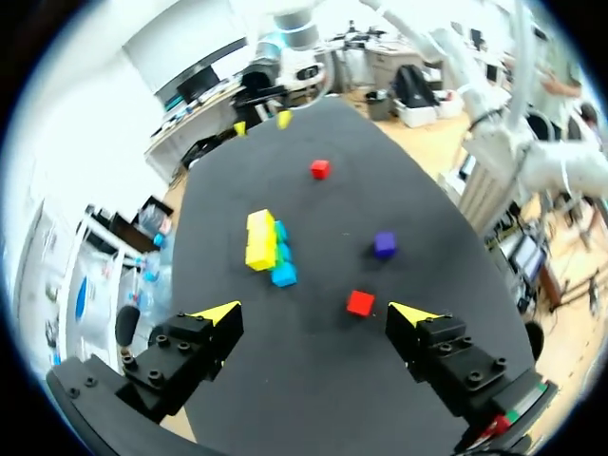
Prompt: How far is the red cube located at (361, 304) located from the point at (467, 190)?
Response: 24.7 inches

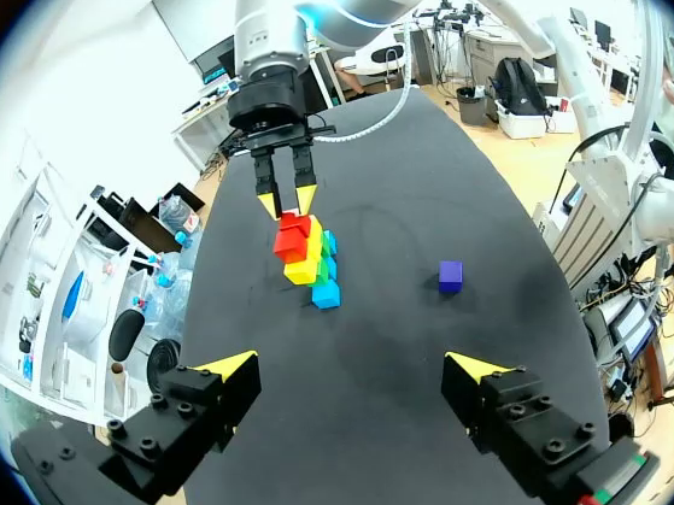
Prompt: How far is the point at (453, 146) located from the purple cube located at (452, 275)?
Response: 13.0 inches

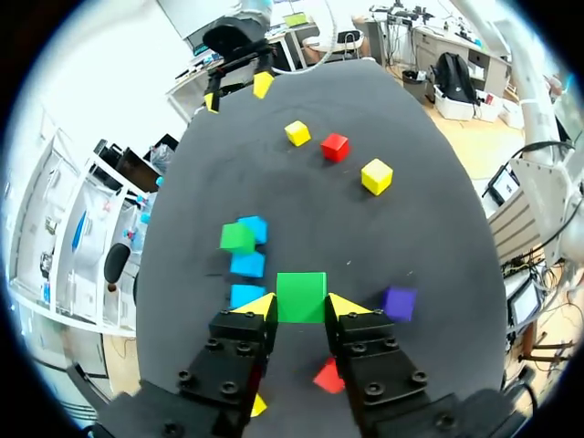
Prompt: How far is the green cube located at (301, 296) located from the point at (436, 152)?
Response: 12.1 inches

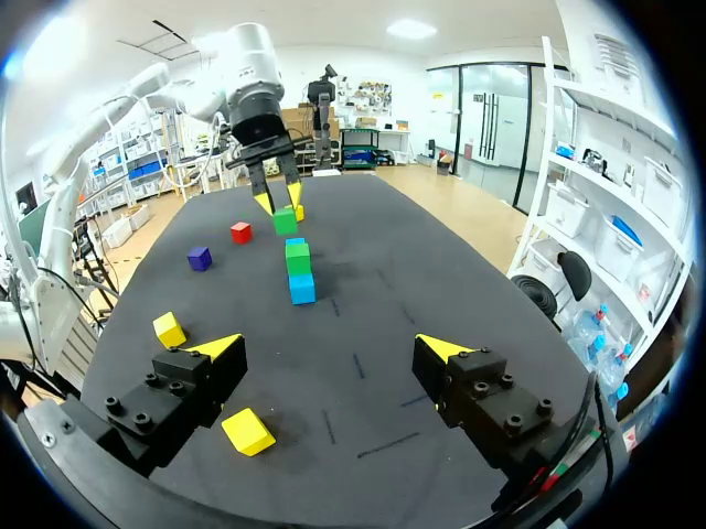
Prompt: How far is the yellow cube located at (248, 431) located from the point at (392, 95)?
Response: 208.5 inches

